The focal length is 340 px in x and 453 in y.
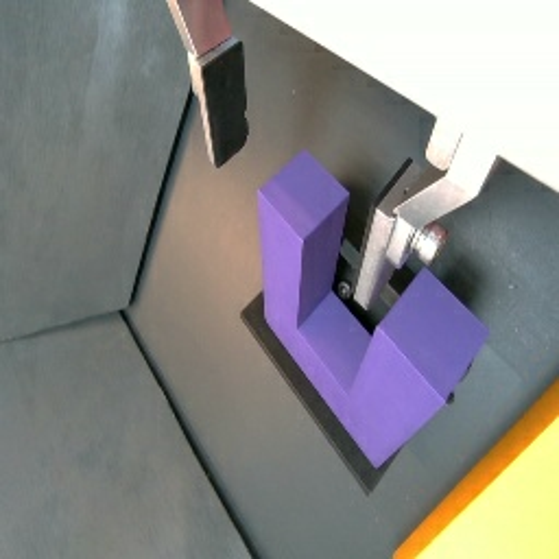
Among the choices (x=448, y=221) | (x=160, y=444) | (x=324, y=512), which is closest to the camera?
(x=448, y=221)

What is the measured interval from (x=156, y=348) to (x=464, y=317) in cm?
32.1

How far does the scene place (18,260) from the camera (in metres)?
0.360

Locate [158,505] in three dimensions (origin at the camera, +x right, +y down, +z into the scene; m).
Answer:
(-0.109, 0.162, 0.322)

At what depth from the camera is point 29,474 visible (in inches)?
13.38

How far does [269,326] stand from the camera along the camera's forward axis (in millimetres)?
240

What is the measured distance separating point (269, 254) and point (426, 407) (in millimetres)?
92

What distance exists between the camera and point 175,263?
34.3 centimetres

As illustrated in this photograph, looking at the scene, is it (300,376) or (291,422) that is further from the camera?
(291,422)

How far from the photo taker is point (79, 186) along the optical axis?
0.331 meters

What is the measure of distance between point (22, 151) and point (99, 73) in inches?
3.86

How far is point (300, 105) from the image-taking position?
246 mm

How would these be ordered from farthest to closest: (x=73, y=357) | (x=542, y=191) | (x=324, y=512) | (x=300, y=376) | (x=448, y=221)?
(x=73, y=357)
(x=324, y=512)
(x=300, y=376)
(x=448, y=221)
(x=542, y=191)

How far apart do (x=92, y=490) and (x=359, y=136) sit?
0.342 meters

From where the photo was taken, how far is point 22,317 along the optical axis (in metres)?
0.386

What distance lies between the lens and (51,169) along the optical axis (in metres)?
0.324

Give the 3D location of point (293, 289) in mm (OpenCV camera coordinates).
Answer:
(10, 4, 176)

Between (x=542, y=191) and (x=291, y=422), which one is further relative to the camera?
(x=291, y=422)

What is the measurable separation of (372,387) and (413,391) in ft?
0.094

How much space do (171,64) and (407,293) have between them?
25.6cm

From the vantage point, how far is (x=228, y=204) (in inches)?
11.61

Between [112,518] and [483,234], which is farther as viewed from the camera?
[112,518]

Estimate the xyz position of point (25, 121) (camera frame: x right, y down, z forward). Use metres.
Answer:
(-0.226, -0.108, 0.307)
